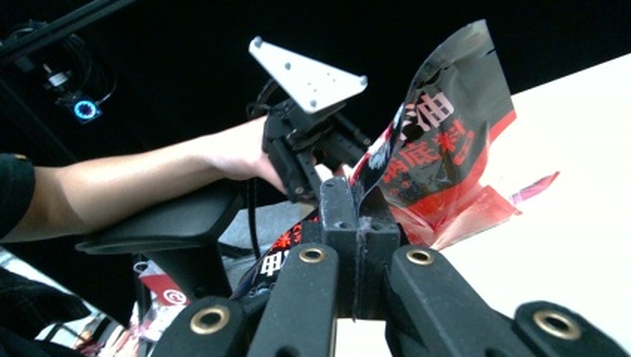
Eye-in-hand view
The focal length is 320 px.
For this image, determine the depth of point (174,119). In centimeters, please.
Around 113.9 cm.
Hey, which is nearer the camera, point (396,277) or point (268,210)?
Point (396,277).
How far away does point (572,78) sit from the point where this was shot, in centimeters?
Around 40.4 cm.
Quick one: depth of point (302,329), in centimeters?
Around 5.1 cm.
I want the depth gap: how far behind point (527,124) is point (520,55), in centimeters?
Around 57.0 cm.
